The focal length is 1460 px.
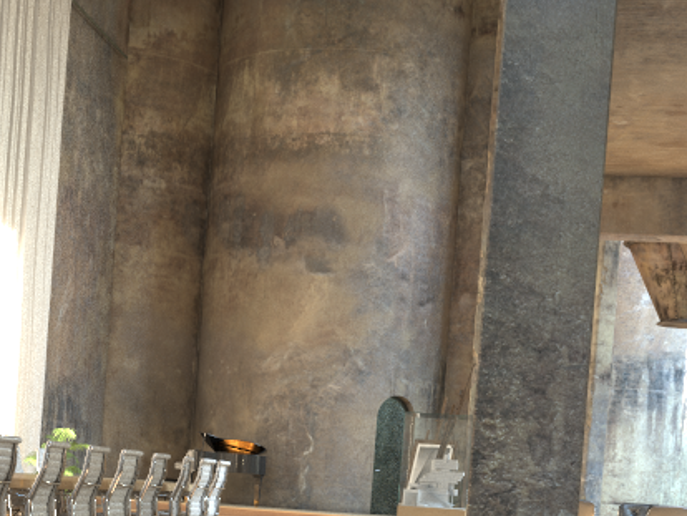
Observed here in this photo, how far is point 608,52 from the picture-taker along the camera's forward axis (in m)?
6.19

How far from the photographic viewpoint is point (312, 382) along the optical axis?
1082 inches

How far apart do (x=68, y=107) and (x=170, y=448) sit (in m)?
7.19

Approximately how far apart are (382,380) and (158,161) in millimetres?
6237

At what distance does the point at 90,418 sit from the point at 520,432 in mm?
22161

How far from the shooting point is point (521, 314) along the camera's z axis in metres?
6.06

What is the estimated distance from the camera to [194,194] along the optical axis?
29.8m

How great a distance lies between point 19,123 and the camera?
22962 mm

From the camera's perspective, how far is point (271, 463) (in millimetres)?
27369

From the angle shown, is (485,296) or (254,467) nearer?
(485,296)

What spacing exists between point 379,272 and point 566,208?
71.7 ft

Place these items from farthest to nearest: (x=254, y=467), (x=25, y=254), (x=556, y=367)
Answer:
1. (x=254, y=467)
2. (x=25, y=254)
3. (x=556, y=367)

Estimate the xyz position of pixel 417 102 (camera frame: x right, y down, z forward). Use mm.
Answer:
(1364, -2868, 28700)

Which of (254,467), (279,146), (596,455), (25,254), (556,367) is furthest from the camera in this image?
(279,146)

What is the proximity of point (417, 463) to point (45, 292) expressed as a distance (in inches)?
1106

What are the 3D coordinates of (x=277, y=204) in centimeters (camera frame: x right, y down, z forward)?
(-125, -97, 2821)

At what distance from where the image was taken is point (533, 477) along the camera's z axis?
5.95 meters

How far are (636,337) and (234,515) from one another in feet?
26.0

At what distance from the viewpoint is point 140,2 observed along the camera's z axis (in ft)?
96.5

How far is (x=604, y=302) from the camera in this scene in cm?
1974

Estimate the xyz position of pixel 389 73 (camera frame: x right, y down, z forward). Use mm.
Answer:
(821, -3365, 28493)

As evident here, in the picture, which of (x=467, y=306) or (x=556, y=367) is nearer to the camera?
(x=556, y=367)
